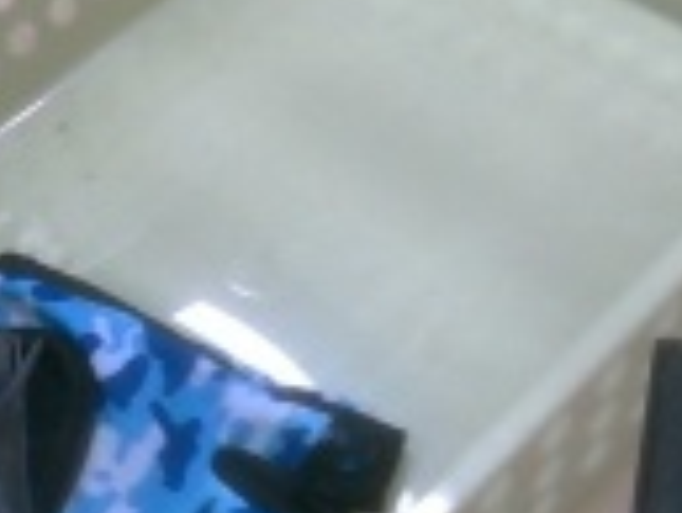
Q: I want to know how far pixel 272,282 is from the camera. Use m. Digits only.
A: 0.28
Q: I want to know how far pixel 467,108 is from the camera. Use m. Digits only.
A: 0.31
Q: I want to know how far pixel 81,118 is from the camera. Use m. Digits only.
A: 0.33
Q: I want to know how far pixel 520,468 is from the camera. Use m. Digits only.
A: 0.19
